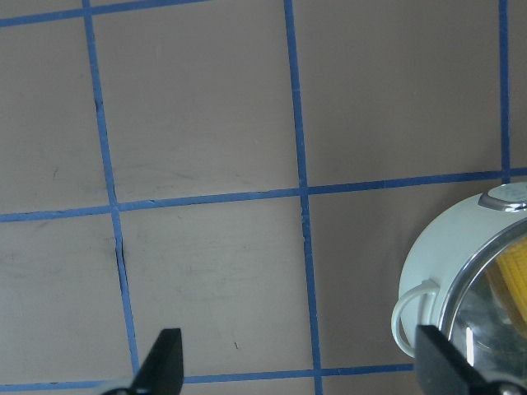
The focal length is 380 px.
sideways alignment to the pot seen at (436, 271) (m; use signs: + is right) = 0.15
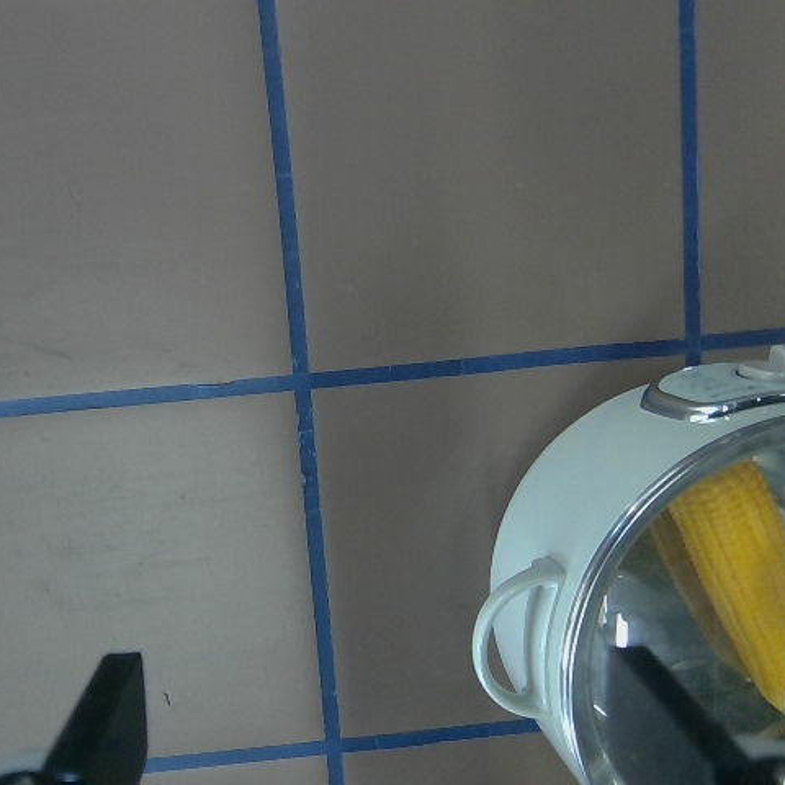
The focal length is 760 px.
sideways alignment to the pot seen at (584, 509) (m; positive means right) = 0.12
